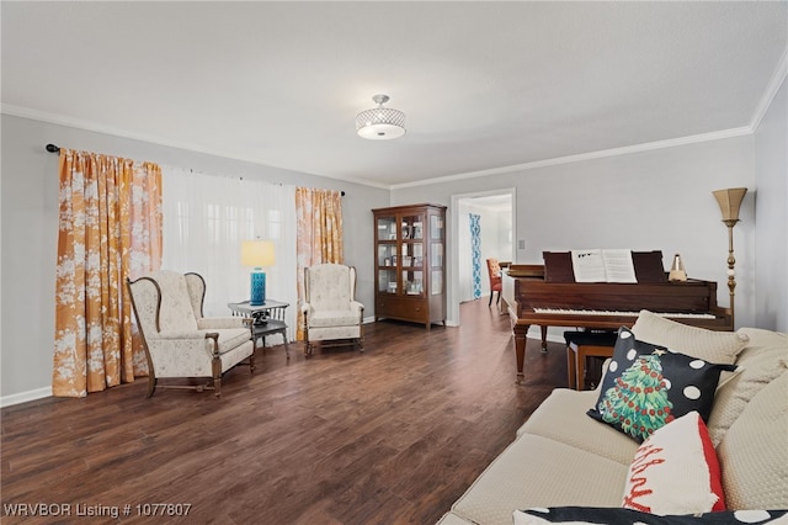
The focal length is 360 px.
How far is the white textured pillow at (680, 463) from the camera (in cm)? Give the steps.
Edges: (621, 505), (726, 505)
Physical size: about 27.4 cm
Size in pixels = 726 - 621 = 105 px
Distance = focal length * physical size / size in pixels = 360 * 27.4 / 105 = 93.9 cm
